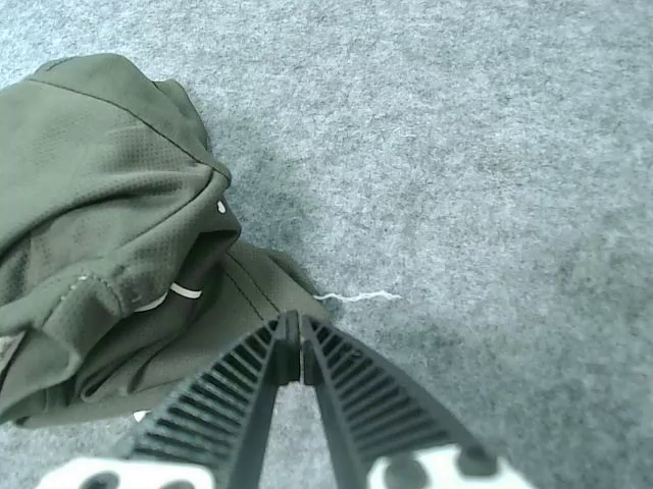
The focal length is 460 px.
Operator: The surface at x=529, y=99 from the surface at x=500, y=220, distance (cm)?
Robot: It's about 6.4 centimeters.
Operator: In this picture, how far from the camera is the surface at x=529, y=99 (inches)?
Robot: I'd say 8.2 inches.
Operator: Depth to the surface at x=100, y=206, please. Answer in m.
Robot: About 0.128 meters.
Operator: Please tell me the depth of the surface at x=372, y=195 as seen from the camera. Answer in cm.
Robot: Roughly 20.0 centimeters from the viewpoint.
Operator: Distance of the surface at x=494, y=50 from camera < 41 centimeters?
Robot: Yep.
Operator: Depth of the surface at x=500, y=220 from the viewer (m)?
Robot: Roughly 0.185 meters from the viewpoint.
